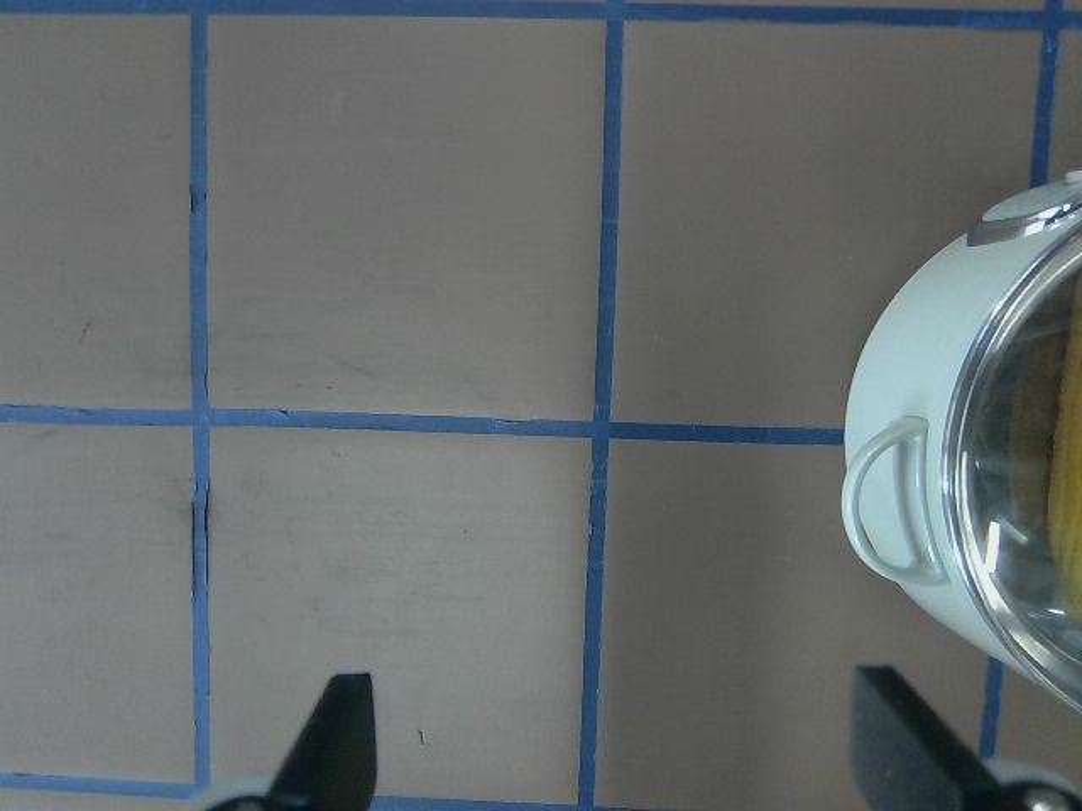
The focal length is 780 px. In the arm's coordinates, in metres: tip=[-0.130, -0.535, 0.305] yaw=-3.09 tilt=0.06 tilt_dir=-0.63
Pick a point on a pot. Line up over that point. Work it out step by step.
Pot: at (913, 389)
Going straight down, the gripper lands at: (589, 469)
Gap right in the picture: about 0.146 m
Gap up in the picture: about 0.052 m
Picture right, in the arm's axes = (cos(yaw), sin(yaw)) = (cos(-3.09), sin(-3.09)) = (-0.999, -0.052)
Picture up, in the arm's axes = (-sin(yaw), cos(yaw)) = (0.052, -0.999)
Move = gap right * picture right + gap up * picture up = 0.146 * (-0.999, -0.052) + 0.052 * (0.052, -0.999) = (-0.143, -0.060) m
Target = tip + move = (-0.130, -0.535) + (-0.143, -0.060) = (-0.273, -0.595) m
Distance to move = sqrt((-0.143)^2 + (-0.060)^2) = 0.155 m
Lined up to begin with (within 0.02 m)? 0.155 >= 0.02, so no
